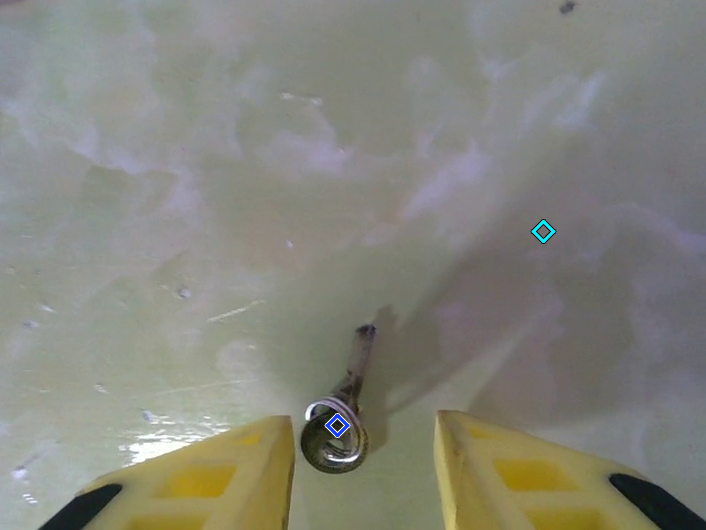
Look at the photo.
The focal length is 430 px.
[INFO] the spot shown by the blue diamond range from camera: 0.092 metres.
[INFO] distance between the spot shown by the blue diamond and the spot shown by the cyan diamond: 0.062 metres.
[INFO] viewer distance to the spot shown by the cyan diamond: 0.095 metres.
